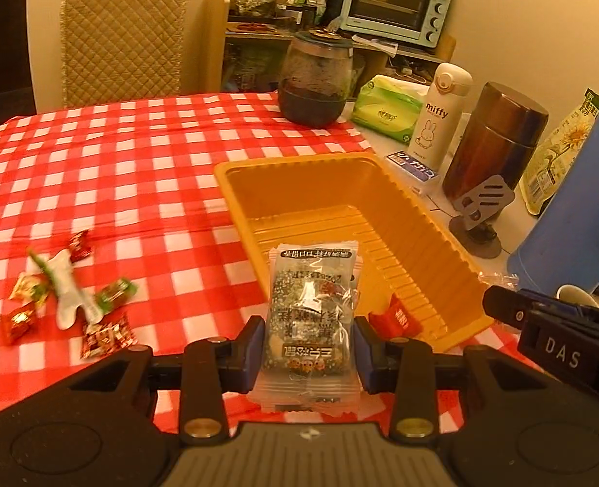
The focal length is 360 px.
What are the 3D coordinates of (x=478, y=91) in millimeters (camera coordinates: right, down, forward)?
(657, -559, 1134)

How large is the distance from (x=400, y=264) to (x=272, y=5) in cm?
107.8

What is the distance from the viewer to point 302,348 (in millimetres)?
141

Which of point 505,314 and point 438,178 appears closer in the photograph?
point 505,314

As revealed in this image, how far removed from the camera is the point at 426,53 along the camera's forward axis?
4.106ft

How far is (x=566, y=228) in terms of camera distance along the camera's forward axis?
34.3cm

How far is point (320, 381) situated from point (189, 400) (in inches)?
2.99

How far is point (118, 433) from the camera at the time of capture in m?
0.054

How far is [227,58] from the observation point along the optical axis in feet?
3.776

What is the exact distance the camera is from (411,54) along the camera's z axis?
3.908ft

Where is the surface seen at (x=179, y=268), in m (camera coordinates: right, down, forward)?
(-0.121, 0.025, 0.351)

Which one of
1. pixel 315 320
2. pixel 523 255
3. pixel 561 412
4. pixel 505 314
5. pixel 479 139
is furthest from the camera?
pixel 479 139

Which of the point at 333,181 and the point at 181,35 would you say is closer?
the point at 333,181

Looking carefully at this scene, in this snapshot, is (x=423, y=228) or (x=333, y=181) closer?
(x=423, y=228)

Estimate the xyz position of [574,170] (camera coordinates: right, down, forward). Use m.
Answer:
(0.324, -0.085, 0.330)

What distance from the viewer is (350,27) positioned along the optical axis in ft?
3.625

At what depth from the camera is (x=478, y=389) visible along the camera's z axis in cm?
7.2

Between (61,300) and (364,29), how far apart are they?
1.265 metres

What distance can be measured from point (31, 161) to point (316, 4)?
1124 millimetres

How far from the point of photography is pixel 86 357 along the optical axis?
0.844 feet

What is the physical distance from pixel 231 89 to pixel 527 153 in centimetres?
101.9

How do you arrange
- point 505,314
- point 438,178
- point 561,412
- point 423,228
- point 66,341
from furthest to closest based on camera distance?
point 438,178 → point 423,228 → point 66,341 → point 505,314 → point 561,412

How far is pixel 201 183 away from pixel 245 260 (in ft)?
0.480
